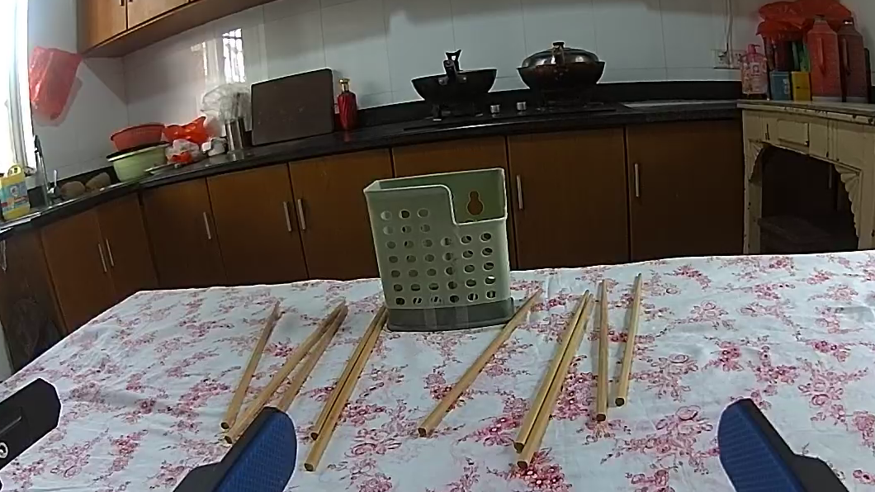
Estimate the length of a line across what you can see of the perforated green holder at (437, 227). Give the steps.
Real span ≈ 12.5 cm
Opposite edges: (377, 258), (507, 245)
Span in pixels = sqrt((507 - 377)^2 + (258 - 245)^2) = 131 px
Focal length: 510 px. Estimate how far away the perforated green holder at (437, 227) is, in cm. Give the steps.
Distance from the camera = focal length * real span / span in pixels = 510 * 12.5 / 131 = 48.7 cm
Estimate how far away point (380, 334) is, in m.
0.49
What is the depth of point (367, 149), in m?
1.61
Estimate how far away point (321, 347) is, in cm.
46.8
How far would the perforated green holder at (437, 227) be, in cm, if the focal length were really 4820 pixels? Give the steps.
Distance from the camera = focal length * real span / span in pixels = 4820 * 12.5 / 131 = 459.9 cm
